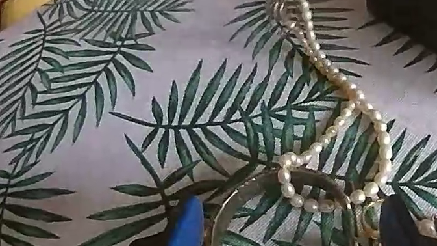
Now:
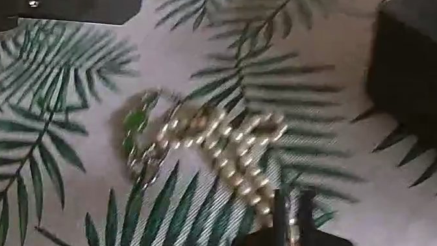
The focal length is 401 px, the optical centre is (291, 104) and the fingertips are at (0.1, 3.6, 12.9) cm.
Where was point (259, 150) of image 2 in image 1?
[287, 48]
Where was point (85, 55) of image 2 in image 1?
[148, 2]
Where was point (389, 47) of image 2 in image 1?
out of view
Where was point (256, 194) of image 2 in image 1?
[285, 74]
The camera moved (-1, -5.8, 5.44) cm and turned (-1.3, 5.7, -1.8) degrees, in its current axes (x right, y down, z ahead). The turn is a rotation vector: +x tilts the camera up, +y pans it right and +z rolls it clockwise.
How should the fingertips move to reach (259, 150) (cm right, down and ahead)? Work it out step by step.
Same point in image 1: (287, 48)
Lens distortion: small
Corrected for the turn = (287, 48) rotated by (1.3, -5.7, 1.8) degrees = (249, 38)
Parallax in y = 38 - 150 = -112 px
Pixels from centre = 38 - 104 = -66 px
Depth = (focal length * move down - pixels from centre * move ahead) / parallax = (401 * (-5.8) - (-66) * 5.44) / (-112) = (-2325.8 - (-359.04)) / (-112) = -1966.76 / (-112) = 17.6 cm
Right of the camera = (x - centre x) * depth / focal length = (259 - 291) * 17.6 / 401 = -1.4 cm
Down from the camera = (y - centre y) * depth / focal length = (150 - 104) * 17.6 / 401 = 2.0 cm
From the fingertips = (right, down, depth) - fingertips = (-1.4, 2.0, 17.6) - (0.1, 3.6, 12.9) = (-1.5, -1.6, 4.7) cm
Between the fingers? no
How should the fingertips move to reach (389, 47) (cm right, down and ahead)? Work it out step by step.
Same point in image 1: out of view, so can't triangulate
Depth by eye: about 15.9 cm
Right of the camera = (x - centre x) * depth / focal length = (389 - 291) * 15.9 / 401 = 3.9 cm
Down from the camera = (y - centre y) * depth / focal length = (47 - 104) * 15.9 / 401 = -2.3 cm
From the fingertips = (right, down, depth) - fingertips = (3.9, -2.3, 15.9) - (0.1, 3.6, 12.9) = (3.8, -5.9, 3.0) cm
Between the fingers? no
